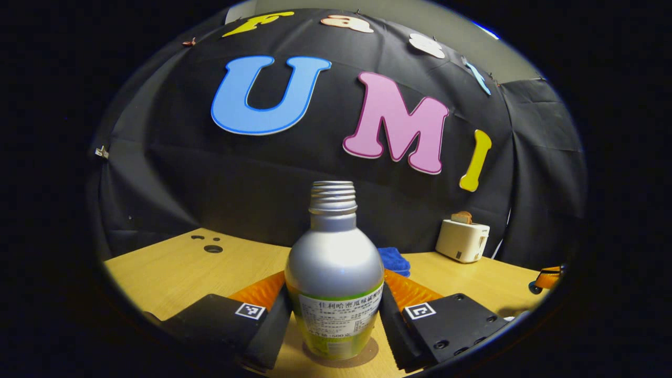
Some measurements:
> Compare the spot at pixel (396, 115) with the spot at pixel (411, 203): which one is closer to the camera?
The spot at pixel (396, 115) is the nearer one.
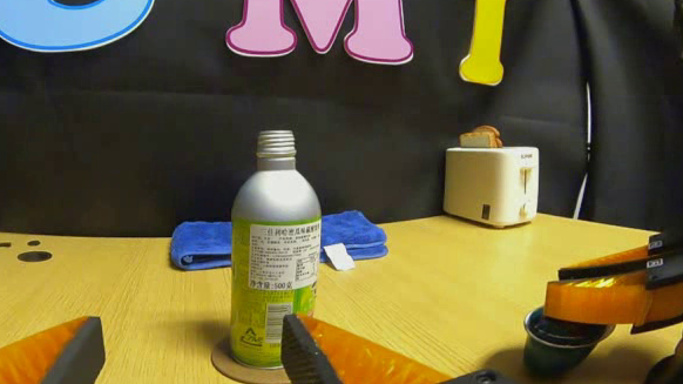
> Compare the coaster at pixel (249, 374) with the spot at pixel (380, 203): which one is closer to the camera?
The coaster at pixel (249, 374) is the nearer one.
